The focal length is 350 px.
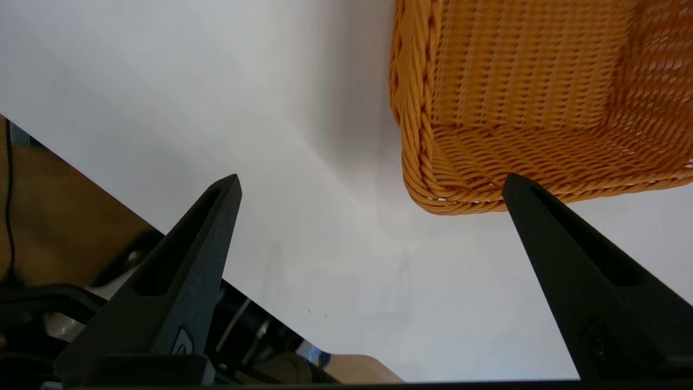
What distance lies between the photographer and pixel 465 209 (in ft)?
0.697

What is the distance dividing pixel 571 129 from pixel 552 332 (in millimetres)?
268

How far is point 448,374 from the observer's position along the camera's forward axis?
1.276 feet

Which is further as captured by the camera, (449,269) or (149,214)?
(449,269)

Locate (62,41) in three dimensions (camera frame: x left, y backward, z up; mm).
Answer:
(149, -178, 82)

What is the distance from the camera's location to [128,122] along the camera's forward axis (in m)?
0.200

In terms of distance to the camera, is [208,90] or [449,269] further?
[449,269]

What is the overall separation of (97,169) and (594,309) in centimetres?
24.2

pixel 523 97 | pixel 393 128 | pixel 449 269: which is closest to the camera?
pixel 393 128

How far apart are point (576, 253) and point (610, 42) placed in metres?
0.336

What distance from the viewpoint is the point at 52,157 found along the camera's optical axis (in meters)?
0.192

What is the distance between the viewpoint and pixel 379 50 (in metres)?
0.242

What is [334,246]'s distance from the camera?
27.9 cm

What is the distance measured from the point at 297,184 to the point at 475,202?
0.397ft

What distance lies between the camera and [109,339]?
6.3 cm

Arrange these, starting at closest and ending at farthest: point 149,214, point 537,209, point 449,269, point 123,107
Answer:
point 537,209, point 123,107, point 149,214, point 449,269

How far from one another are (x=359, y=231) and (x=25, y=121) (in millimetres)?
215

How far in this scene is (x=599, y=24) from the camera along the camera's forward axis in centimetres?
30.6

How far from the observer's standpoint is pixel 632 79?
1.061 feet

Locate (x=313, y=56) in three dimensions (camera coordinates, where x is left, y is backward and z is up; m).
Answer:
(0.025, -0.227, 0.093)

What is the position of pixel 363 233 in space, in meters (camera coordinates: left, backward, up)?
(-0.009, -0.285, -0.028)

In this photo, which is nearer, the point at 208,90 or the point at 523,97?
the point at 208,90

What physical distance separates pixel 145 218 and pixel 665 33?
1.443 feet
